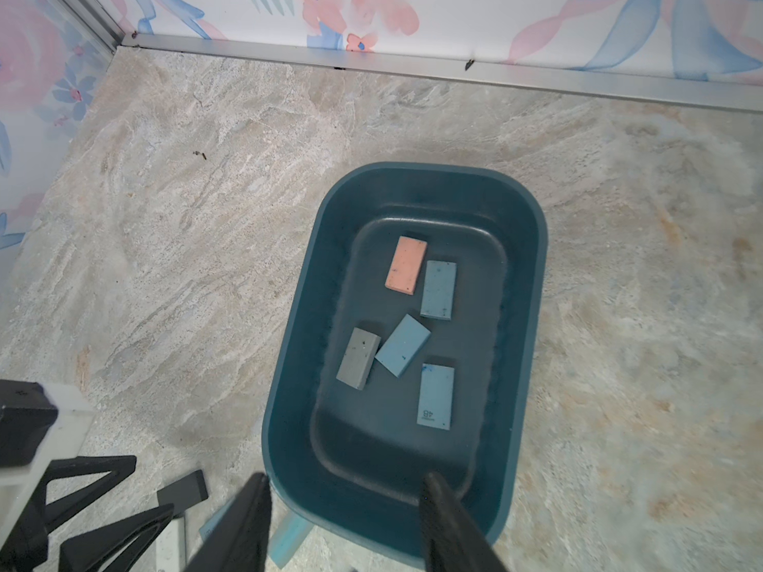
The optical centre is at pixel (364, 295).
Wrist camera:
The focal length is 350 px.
Please report the offset of the marble from the fingertips as a signed x, y, z triple in millimetres along the camera axes x right, y forward, z up.

226, 132, -67

